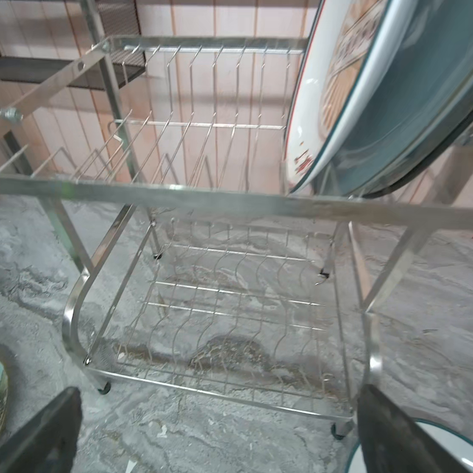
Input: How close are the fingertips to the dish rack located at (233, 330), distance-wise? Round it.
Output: Around 36 cm, I'd say.
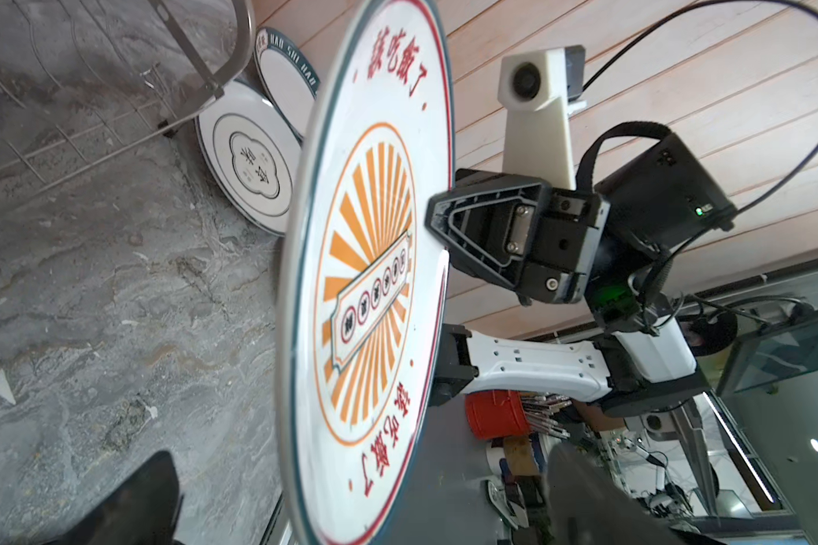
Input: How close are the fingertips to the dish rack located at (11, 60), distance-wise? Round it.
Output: Around 37 cm, I'd say.
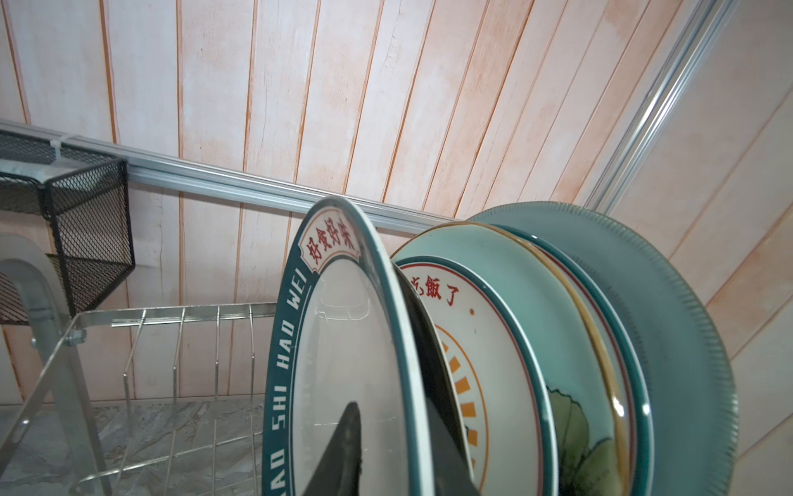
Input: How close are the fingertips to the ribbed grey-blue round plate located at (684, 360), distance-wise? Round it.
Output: Around 14 cm, I'd say.
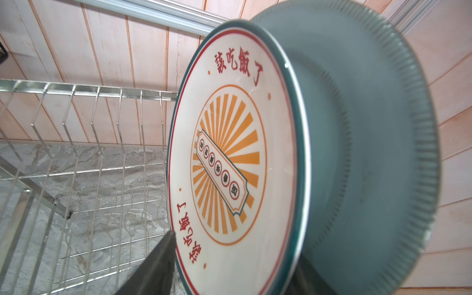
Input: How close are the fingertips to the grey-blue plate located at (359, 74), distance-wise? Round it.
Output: Around 11 cm, I'd say.
